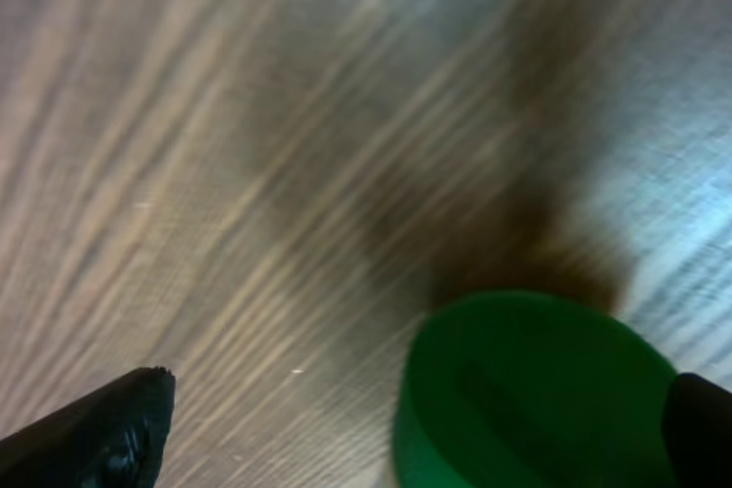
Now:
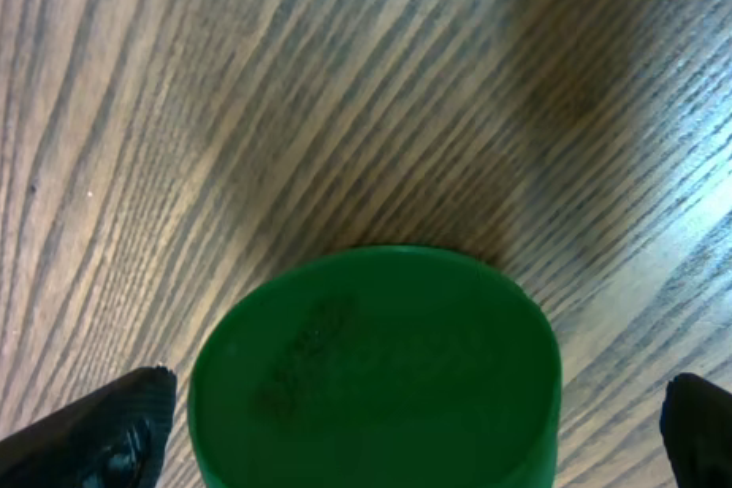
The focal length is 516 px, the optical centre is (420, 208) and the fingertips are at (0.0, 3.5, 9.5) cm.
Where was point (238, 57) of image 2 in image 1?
[297, 107]
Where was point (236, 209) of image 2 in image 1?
[274, 229]
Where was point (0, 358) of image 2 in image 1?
[19, 348]
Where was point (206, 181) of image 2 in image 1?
[252, 202]
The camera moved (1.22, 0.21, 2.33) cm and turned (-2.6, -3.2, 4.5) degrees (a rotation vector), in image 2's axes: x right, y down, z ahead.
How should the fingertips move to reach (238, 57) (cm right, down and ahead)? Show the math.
Same point in image 1: (297, 107)
Lens distortion: small
Without the rotation = (297, 107) rotated by (2.6, 3.2, -4.5) degrees = (318, 93)
Disparity in x = 318 − 238 = 80 px
Pixels from centre = 318 − 420 = -102 px
Depth = (focal length × move right − pixels from centre × move ahead) / disparity = (516 × 1.22 − (-102) × 2.33) / 80 = (629.52 − (-237.66)) / 80 = 867.18 / 80 = 10.8 cm
Right of the camera = (x − centre x) × depth / focal length = (238 − 420) × 10.8 / 516 = -3.8 cm
Down from the camera = (y − centre y) × depth / focal length = (57 − 208) × 10.8 / 516 = -3.2 cm
From the fingertips = (right, down, depth) − fingertips = (-3.8, -3.2, 10.8) − (0.0, 3.5, 9.5) = (-3.8, -6.7, 1.3) cm
If I closed now, would that point be between the fingertips? no
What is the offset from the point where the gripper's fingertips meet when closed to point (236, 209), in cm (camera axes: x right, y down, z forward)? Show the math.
Same point in image 1: (274, 229)
Lens distortion: small
Without the rotation = (274, 229) rotated by (2.6, 3.2, -4.5) degrees = (306, 216)
Disparity in x = 306 − 236 = 70 px
Pixels from centre = 306 − 420 = -114 px
Depth = (focal length × move right − pixels from centre × move ahead) / disparity = (516 × 1.22 − (-114) × 2.33) / 70 = (629.52 − (-265.62)) / 70 = 895.14 / 70 = 12.8 cm
Right of the camera = (x − centre x) × depth / focal length = (236 − 420) × 12.8 / 516 = -4.6 cm
Down from the camera = (y − centre y) × depth / focal length = (209 − 208) × 12.8 / 516 = 0.0 cm
From the fingertips = (right, down, depth) − fingertips = (-4.6, 0.0, 12.8) − (0.0, 3.5, 9.5) = (-4.6, -3.5, 3.3) cm
If I closed now, would that point be between the fingertips? no
